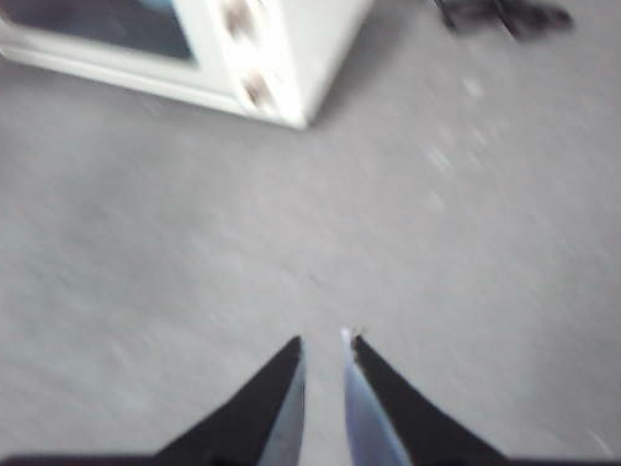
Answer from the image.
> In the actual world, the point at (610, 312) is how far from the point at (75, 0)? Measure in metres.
0.51m
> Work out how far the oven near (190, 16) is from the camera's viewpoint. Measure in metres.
0.45m
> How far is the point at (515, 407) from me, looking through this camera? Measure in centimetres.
40cm
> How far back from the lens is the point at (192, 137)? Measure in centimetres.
56cm
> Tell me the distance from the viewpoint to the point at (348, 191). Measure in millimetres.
506mm
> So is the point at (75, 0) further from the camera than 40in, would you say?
no
